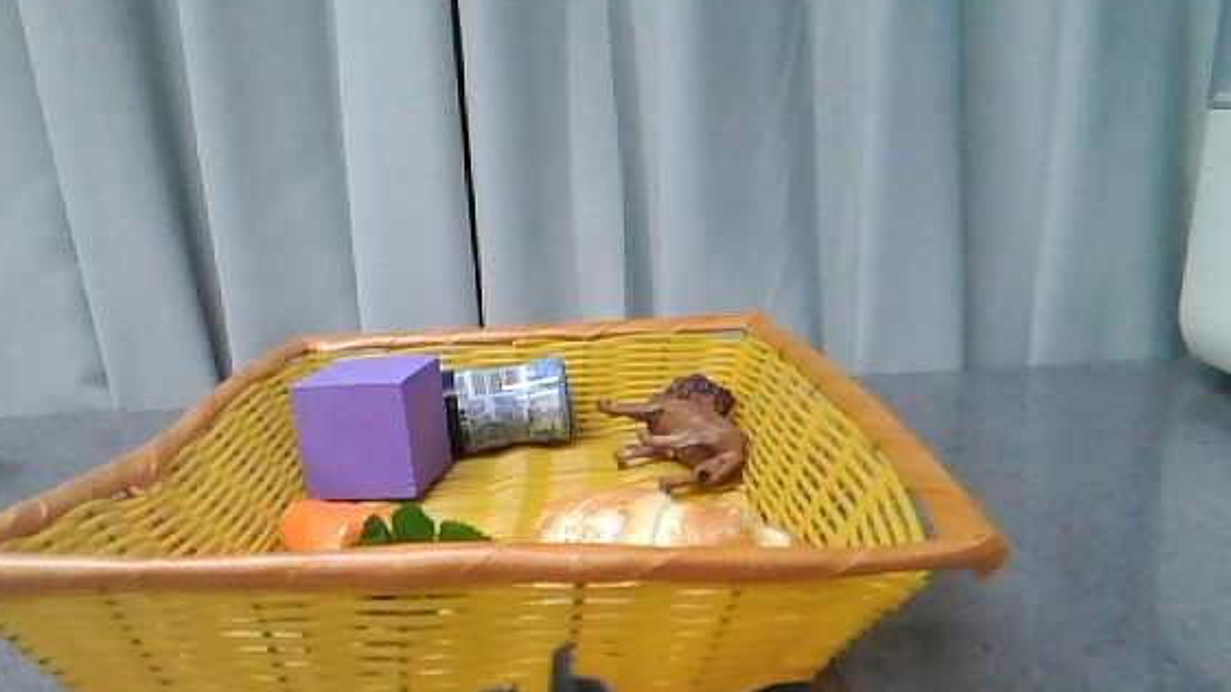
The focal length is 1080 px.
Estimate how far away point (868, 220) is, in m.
0.724
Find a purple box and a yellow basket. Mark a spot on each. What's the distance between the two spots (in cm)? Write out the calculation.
Purple box: pixel (371, 417), depth ≈ 51.8 cm
Yellow basket: pixel (143, 577), depth ≈ 27.3 cm
Gap in the image plane ≈ 5.8 cm
Depth gap = 51.8 − 27.3 = 24.5 cm
Distance = √(gap in the image plane² + depth gap²) = √(5.8² + 24.5²) = 25.2 cm
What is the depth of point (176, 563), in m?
0.272
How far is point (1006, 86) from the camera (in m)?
0.703
